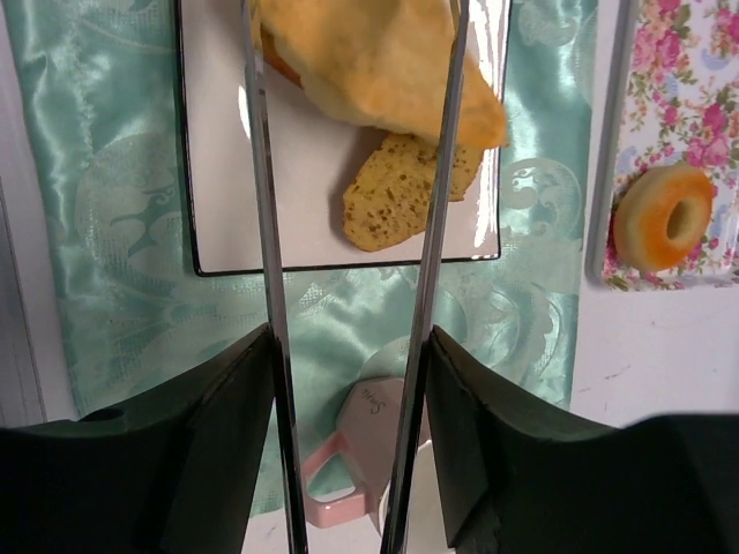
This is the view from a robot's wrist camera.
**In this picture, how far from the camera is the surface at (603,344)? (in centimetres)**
43.3 cm

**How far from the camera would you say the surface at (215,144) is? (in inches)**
10.2 in

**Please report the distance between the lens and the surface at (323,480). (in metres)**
0.344 m

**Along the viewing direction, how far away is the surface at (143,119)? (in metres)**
0.255 m

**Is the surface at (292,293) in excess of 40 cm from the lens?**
No

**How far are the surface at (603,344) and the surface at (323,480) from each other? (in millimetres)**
290 mm

